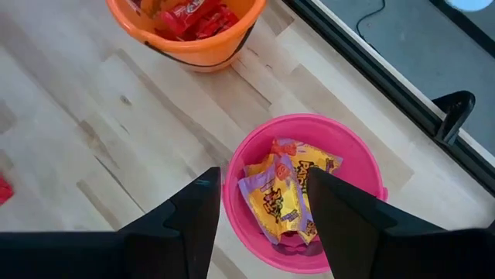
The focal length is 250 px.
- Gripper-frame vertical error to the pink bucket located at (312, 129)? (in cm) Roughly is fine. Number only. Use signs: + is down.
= 3
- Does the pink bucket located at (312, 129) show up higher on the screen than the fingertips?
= yes
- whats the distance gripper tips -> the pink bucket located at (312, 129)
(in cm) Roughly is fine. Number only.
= 17
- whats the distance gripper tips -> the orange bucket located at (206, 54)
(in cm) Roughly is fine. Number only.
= 18
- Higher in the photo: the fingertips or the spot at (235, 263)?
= the fingertips
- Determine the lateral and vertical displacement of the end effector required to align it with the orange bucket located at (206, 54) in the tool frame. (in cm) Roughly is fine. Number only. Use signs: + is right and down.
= (-5, -5)
